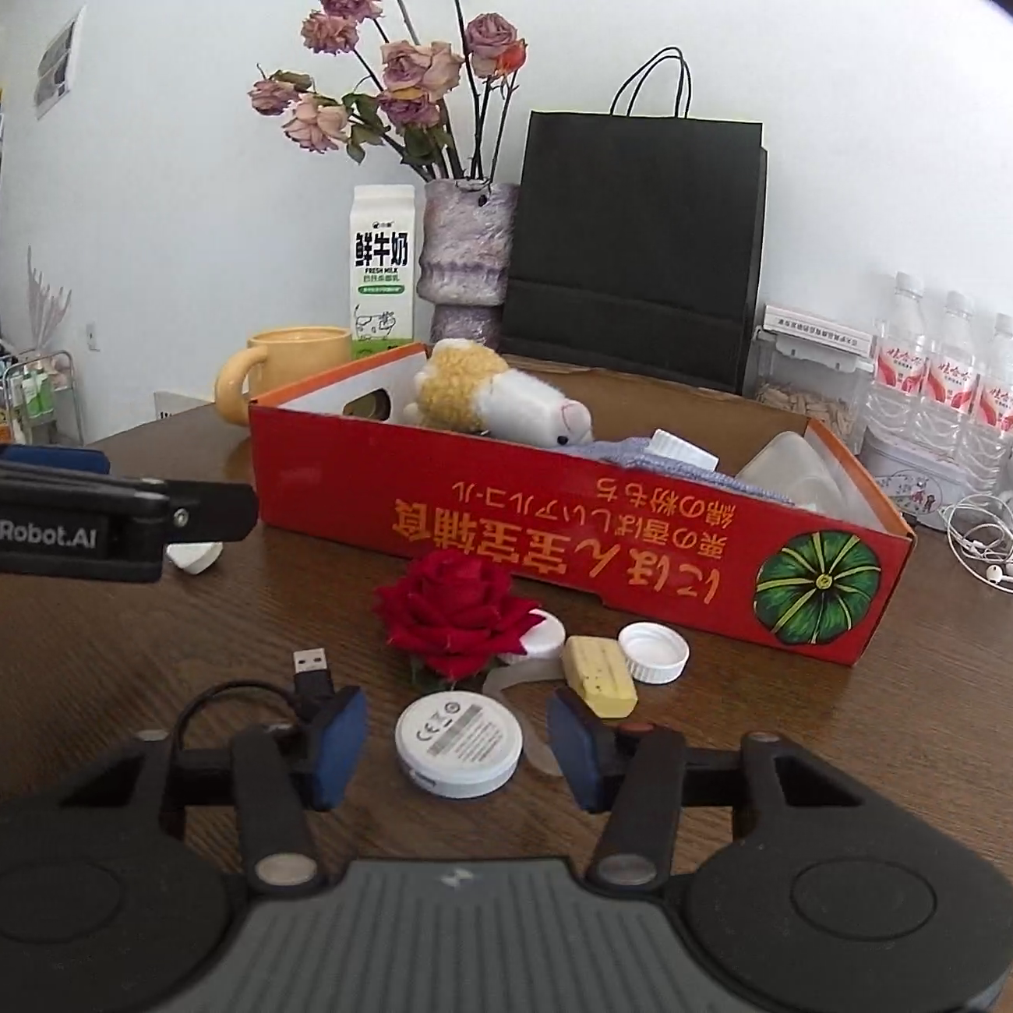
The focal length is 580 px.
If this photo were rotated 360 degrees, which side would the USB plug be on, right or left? Left
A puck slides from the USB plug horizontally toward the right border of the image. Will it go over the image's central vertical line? Yes
